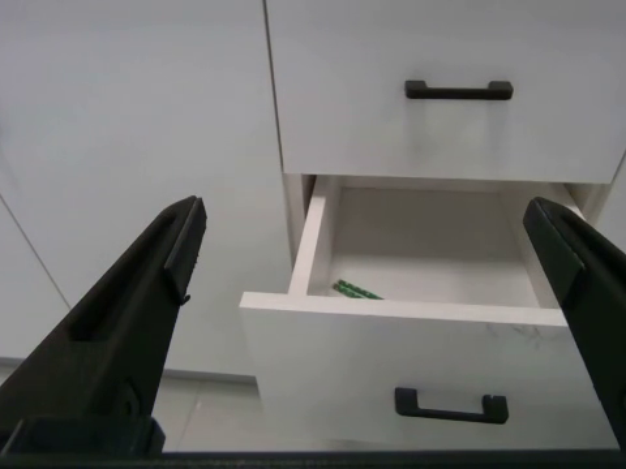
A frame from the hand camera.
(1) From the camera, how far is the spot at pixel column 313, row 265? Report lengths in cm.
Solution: Approximately 46.3 centimeters.
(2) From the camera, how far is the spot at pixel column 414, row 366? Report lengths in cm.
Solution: Approximately 37.4 centimeters.
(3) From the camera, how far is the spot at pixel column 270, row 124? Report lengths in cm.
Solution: Approximately 46.6 centimeters.
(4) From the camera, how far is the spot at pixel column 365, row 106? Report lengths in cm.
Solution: Approximately 44.1 centimeters.
